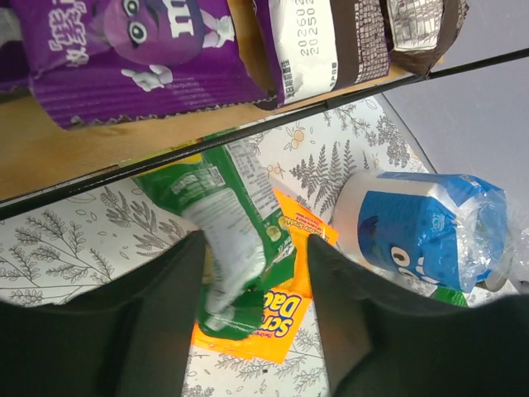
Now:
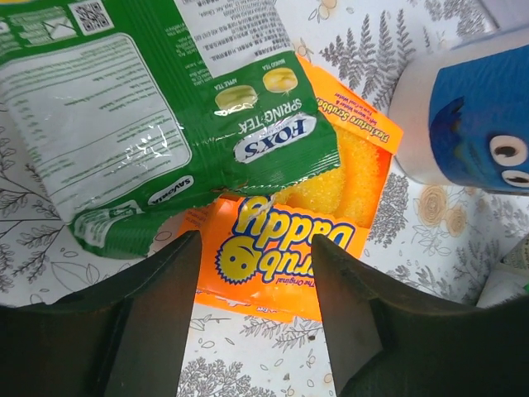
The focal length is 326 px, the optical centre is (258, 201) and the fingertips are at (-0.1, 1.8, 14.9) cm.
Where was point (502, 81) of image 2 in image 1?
[399, 213]
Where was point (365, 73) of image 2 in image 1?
[320, 183]
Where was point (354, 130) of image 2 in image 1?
[306, 234]
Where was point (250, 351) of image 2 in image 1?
[220, 380]
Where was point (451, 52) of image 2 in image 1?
[376, 179]
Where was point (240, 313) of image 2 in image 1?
[217, 352]
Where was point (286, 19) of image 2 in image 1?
[269, 150]
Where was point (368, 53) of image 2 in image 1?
[322, 170]
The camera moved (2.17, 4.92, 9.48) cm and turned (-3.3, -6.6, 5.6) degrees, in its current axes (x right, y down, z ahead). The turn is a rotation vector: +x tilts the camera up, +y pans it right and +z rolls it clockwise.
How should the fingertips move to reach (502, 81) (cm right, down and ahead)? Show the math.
Same point in image 1: (399, 213)
Lens distortion: small
Without the rotation = (399, 213) rotated by (3.3, 6.6, -5.6) degrees = (446, 178)
Shift in y = 178 - 81 = 97 px
Pixels from centre = 178 - 201 = -23 px
Depth = (focal length * move down - pixels from centre * move ahead) / shift = (326 * 4.92 - (-23) * 9.48) / 97 = (1603.92 - (-218.04)) / 97 = 1821.96 / 97 = 18.8 cm
Right of the camera ≈ 14.3 cm
Down from the camera ≈ -7.0 cm
From the fingertips = (right, down, depth) - fingertips = (14.3, -7.0, 18.8) - (-0.1, 1.8, 14.9) = (14.4, -8.8, 3.9) cm
Is that point where the fingertips would close? no
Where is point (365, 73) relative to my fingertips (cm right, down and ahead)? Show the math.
Same point in image 1: (320, 183)
Lens distortion: small
Without the rotation = (320, 183) rotated by (3.3, 6.6, -5.6) degrees = (357, 155)
Shift in y = 155 - 73 = 82 px
Pixels from centre = 155 - 201 = -46 px
Depth = (focal length * move down - pixels from centre * move ahead) / shift = (326 * 4.92 - (-46) * 9.48) / 82 = (1603.92 - (-436.08)) / 82 = 2040 / 82 = 24.9 cm
Right of the camera ≈ 8.3 cm
Down from the camera ≈ -9.9 cm
From the fingertips = (right, down, depth) - fingertips = (8.3, -9.9, 24.9) - (-0.1, 1.8, 14.9) = (8.4, -11.7, 10.0) cm
Is that point where the fingertips would close? no
